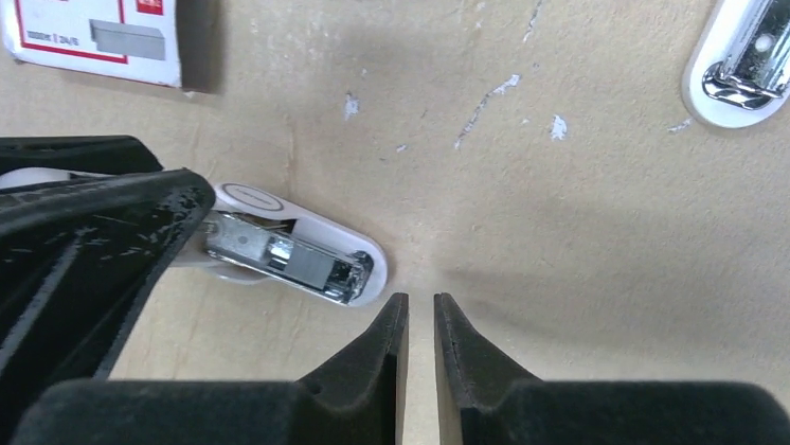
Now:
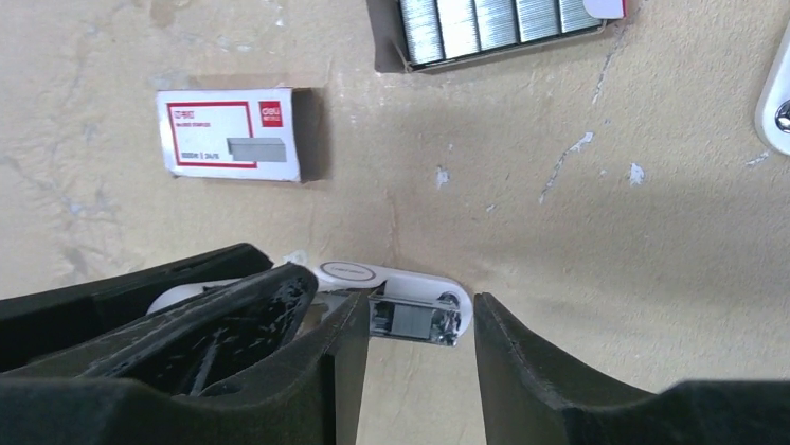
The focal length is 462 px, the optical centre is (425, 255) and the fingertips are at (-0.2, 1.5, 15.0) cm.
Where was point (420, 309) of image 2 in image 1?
[321, 256]
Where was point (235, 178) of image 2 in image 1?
[99, 74]
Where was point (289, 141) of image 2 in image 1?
[170, 34]
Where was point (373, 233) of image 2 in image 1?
[267, 164]
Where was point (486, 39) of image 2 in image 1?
out of view
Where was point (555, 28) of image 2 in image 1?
out of view
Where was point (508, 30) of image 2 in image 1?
out of view
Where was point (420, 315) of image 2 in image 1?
[320, 262]
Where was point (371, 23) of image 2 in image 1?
out of view
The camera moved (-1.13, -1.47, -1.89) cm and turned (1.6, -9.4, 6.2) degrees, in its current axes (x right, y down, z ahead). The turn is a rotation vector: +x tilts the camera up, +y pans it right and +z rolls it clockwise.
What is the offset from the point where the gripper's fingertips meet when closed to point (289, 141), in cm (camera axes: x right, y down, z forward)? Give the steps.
In image 1: (170, 34)
Lens distortion: small
Without the rotation = (170, 34) rotated by (-1.6, 9.4, -6.2) degrees = (244, 88)
Shift in y = 88 - 141 = -53 px
Pixels from centre = 88 - 255 = -167 px
Depth = (focal length × move down - pixels from centre × move ahead) / shift = (462 × (-1.47) - (-167) × (-1.89)) / (-53) = (-679.14 - 315.63) / (-53) = -994.77 / (-53) = 18.8 cm
Right of the camera = (x - centre x) × depth / focal length = (289 - 425) × 18.8 / 462 = -5.5 cm
Down from the camera = (y - centre y) × depth / focal length = (141 - 255) × 18.8 / 462 = -4.6 cm
Offset = (right, down, depth) - fingertips = (-5.5, -4.6, 18.8) - (-0.2, 1.5, 15.0) = (-5.3, -6.1, 3.8) cm
Between the fingers? no
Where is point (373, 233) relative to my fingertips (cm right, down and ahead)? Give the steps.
In image 1: (267, 164)
Lens distortion: small
Without the rotation = (267, 164) rotated by (-1.6, 9.4, -6.2) degrees = (341, 194)
Shift in y = 194 - 233 = -39 px
Pixels from centre = 194 - 255 = -61 px
Depth = (focal length × move down - pixels from centre × move ahead) / shift = (462 × (-1.47) - (-61) × (-1.89)) / (-39) = (-679.14 - 115.29) / (-39) = -794.43 / (-39) = 20.4 cm
Right of the camera = (x - centre x) × depth / focal length = (373 - 425) × 20.4 / 462 = -2.3 cm
Down from the camera = (y - centre y) × depth / focal length = (233 - 255) × 20.4 / 462 = -1.0 cm
Offset = (right, down, depth) - fingertips = (-2.3, -1.0, 20.4) - (-0.2, 1.5, 15.0) = (-2.1, -2.5, 5.4) cm
Between the fingers? no
